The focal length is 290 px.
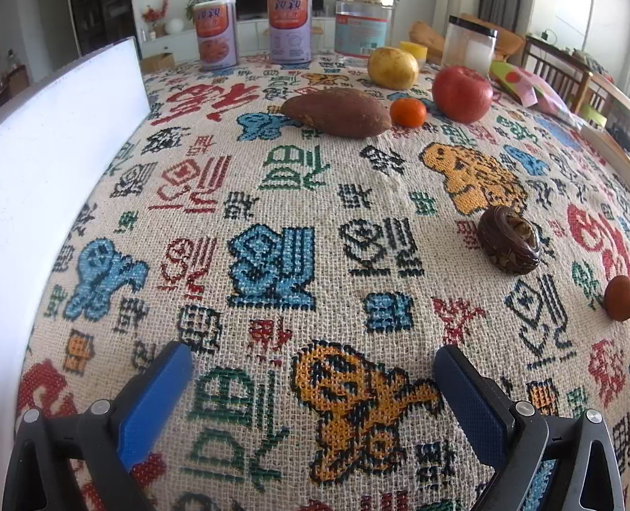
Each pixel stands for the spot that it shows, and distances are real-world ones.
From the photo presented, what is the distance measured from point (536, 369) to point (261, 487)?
133 mm

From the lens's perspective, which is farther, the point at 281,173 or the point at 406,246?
the point at 281,173

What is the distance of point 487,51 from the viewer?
0.32m

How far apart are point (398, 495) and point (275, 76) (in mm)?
417

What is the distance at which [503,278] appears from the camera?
0.442 feet

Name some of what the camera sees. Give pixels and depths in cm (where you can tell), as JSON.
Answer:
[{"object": "orange-brown fruit", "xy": [621, 297]}, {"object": "patterned tablecloth", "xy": [297, 198], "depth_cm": 16.9}, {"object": "clear jar", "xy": [363, 25]}, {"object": "yellow fruit", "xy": [392, 67], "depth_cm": 27.4}, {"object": "brown sweet potato", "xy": [335, 112], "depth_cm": 19.9}, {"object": "dark wrinkled fruit", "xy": [509, 240], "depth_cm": 12.7}]

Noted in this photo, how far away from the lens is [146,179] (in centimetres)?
18.4

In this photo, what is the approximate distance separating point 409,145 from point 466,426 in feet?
0.66

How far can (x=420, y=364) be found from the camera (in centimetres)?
10.8

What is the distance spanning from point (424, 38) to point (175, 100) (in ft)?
6.35

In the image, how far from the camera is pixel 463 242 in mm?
151

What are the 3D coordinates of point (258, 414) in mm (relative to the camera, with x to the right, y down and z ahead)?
(-21, 60, 96)

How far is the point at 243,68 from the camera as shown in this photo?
0.35 m

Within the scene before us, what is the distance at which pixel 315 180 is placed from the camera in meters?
0.18

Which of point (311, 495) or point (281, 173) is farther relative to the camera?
point (281, 173)

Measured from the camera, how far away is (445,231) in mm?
156

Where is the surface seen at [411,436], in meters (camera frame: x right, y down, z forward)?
(0.037, 0.069, 0.090)

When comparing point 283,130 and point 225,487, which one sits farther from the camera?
point 283,130
